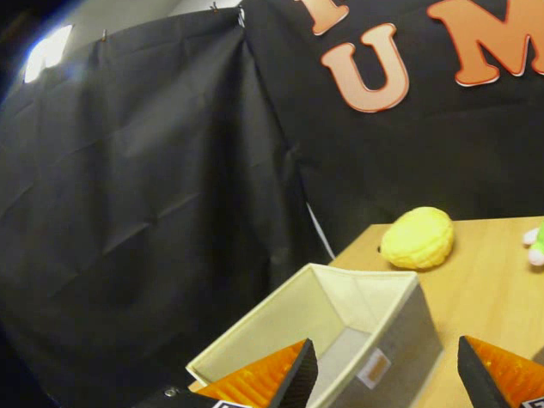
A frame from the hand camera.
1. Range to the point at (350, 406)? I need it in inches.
7.2in
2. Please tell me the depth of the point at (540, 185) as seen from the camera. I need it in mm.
458mm
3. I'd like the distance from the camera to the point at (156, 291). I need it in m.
0.846m
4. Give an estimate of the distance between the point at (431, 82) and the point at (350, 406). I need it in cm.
81.2cm
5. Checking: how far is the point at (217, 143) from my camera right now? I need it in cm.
104.1cm
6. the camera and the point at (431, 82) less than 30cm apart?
No
